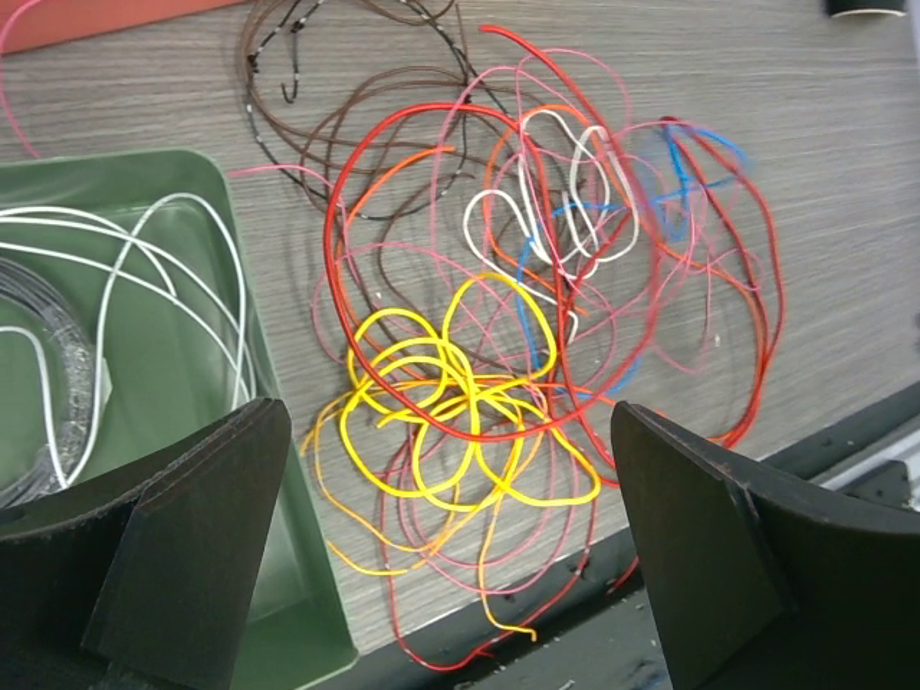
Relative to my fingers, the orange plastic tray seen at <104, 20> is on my left.
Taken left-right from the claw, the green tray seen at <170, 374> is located 120 mm to the left.
